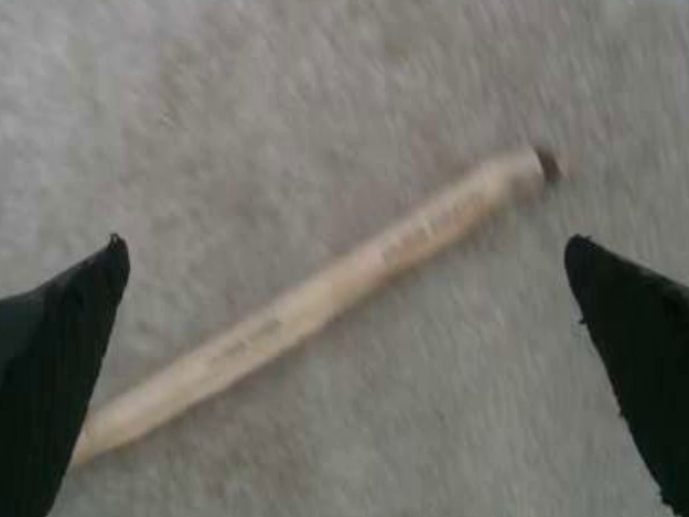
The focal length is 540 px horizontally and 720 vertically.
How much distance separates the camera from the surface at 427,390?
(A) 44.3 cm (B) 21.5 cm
B

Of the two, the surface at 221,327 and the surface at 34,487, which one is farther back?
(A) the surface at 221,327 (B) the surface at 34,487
A

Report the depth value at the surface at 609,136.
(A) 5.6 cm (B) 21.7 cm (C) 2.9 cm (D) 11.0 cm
B

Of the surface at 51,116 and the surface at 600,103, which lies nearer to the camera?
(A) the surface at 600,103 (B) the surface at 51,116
A

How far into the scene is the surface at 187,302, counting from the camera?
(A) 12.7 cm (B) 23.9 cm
B

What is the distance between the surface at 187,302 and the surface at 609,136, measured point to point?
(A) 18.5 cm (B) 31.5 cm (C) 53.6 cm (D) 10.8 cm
A

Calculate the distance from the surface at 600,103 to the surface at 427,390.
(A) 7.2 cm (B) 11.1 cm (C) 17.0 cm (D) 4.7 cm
B

